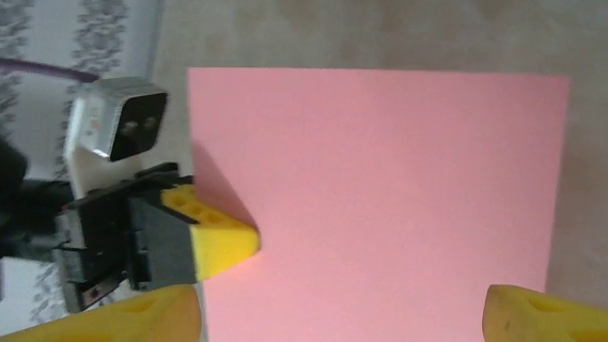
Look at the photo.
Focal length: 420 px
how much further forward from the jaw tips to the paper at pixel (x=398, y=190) 10.2 centimeters in the pointing direction.
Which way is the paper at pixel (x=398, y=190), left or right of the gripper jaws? Should be right.
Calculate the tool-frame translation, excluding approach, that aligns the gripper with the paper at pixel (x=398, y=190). Go 2.7 centimeters right and 3.3 centimeters down.
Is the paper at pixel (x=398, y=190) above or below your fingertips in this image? In the image, the paper at pixel (x=398, y=190) is above the fingertips.
